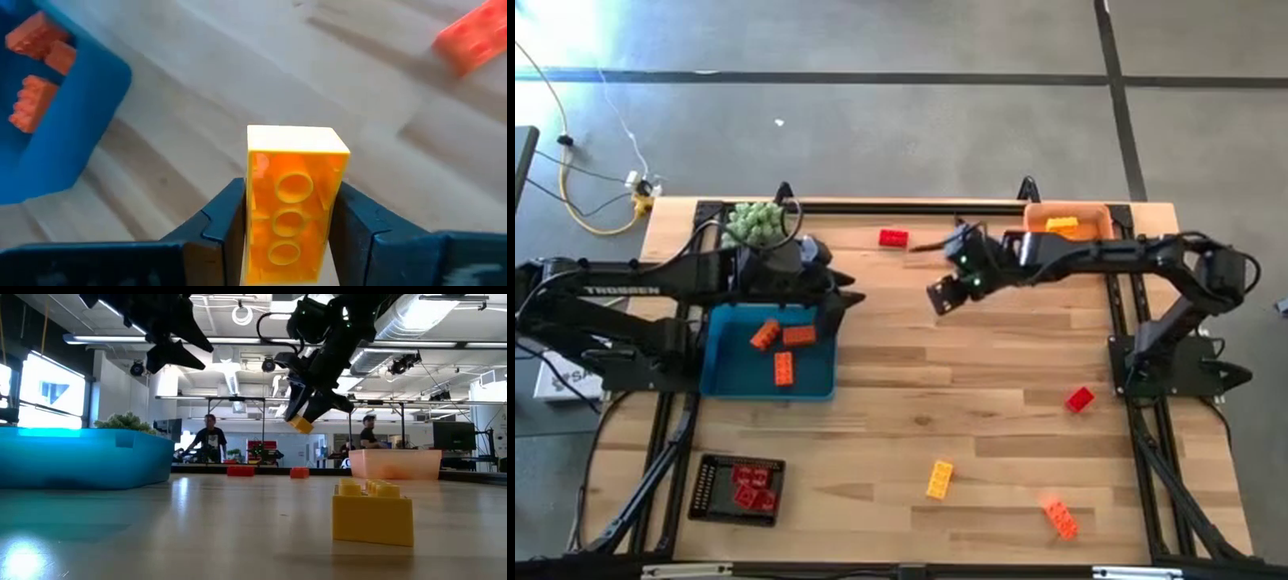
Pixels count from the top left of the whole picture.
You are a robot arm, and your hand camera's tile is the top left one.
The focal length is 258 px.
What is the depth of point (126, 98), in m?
0.287
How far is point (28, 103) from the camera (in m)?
0.304
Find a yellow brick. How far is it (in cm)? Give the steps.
Pixel: (295, 202)
Edge pixels: (246, 205), (332, 208)
Apparent size = sqrt((332 - 246)^2 + (208 - 205)^2) = 86 px
True size: about 2.8 cm
Distance = focal length * true size / apparent size = 258 * 2.8 / 86 = 8.4 cm
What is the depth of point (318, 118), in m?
0.216
